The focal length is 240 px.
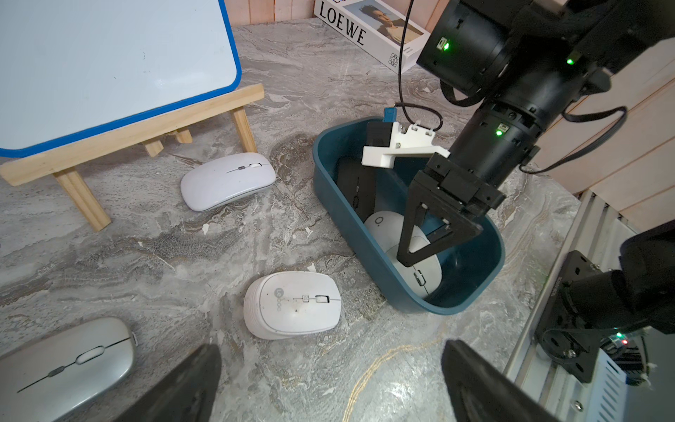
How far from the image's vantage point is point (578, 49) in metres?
0.152

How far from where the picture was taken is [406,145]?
0.800ft

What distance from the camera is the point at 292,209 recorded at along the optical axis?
12.04 inches

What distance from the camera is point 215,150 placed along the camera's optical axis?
320 millimetres

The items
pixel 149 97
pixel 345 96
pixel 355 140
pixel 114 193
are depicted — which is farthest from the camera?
pixel 345 96

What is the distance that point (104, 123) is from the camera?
0.199 metres

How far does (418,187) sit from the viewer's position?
0.206 m

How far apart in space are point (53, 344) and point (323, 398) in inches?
8.63

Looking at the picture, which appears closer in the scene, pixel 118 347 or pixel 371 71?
pixel 118 347

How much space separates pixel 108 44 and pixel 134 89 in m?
0.031

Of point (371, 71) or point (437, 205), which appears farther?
point (371, 71)

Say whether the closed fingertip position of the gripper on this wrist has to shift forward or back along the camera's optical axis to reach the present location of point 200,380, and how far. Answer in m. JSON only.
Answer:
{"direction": "back", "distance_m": 0.020}

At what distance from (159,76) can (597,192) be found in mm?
759

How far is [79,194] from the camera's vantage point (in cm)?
21.4

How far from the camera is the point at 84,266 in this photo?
223 millimetres

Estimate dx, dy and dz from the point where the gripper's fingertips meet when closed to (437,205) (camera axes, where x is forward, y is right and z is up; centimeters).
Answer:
(10.8, 9.1, 5.7)

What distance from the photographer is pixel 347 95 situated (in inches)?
17.91

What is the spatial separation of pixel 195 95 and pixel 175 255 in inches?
6.08

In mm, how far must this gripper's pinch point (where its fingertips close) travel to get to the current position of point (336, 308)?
151

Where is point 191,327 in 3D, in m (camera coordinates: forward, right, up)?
(0.220, -0.131, -0.098)

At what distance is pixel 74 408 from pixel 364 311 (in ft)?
0.803

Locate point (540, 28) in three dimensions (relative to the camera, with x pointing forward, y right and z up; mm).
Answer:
(160, 142, 119)

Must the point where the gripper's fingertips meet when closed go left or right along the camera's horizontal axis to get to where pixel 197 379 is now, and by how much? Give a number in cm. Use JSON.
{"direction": "left", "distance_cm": 4.2}

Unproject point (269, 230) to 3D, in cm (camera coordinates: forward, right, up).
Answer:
(28.4, -7.5, -1.8)

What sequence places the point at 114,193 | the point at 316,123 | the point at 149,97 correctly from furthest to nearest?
the point at 316,123 > the point at 114,193 > the point at 149,97

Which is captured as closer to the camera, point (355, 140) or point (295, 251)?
point (295, 251)

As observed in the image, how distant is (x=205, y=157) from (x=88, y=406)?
0.248 metres
